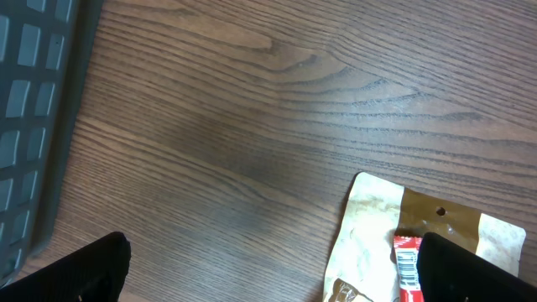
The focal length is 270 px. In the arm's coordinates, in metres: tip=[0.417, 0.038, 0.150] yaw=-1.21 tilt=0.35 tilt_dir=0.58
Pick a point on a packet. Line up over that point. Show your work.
Packet: at (390, 210)
Spot straight below the gripper: (282, 169)
Offset right in the image ≈ 0.098 m
Offset up in the image ≈ -0.035 m
Image right, in the arm's axes = (cos(yaw), sin(yaw)) = (cos(-1.21), sin(-1.21)) = (0.353, -0.936)
Image up, in the arm's axes = (-sin(yaw), cos(yaw)) = (0.936, 0.353)
Move = offset right * image right + offset up * image up = 0.098 * (0.353, -0.936) + (-0.035) * (0.936, 0.353) = (0.002, -0.104) m
Target = tip + move = (0.417, 0.038) + (0.002, -0.104) = (0.419, -0.066) m
Distance to move = sqrt(0.002^2 + (-0.104)^2) = 0.104 m
Lined up before moving (within 0.02 m)? 0.104 >= 0.02, so no
